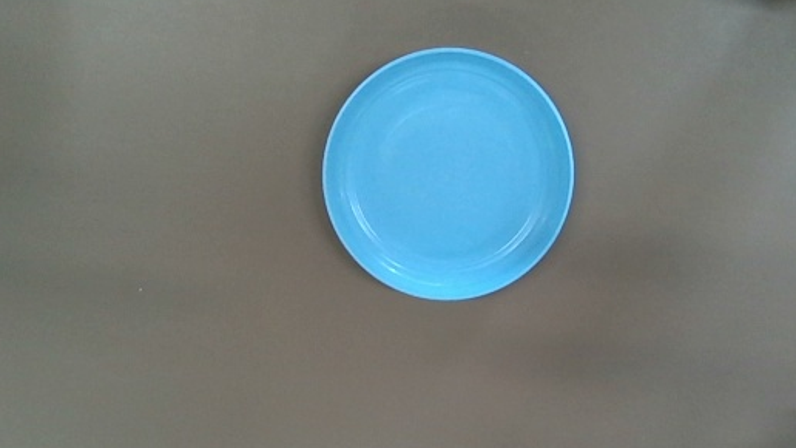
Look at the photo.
Edge to edge, how wide is the blue plate? [millimetres]
198
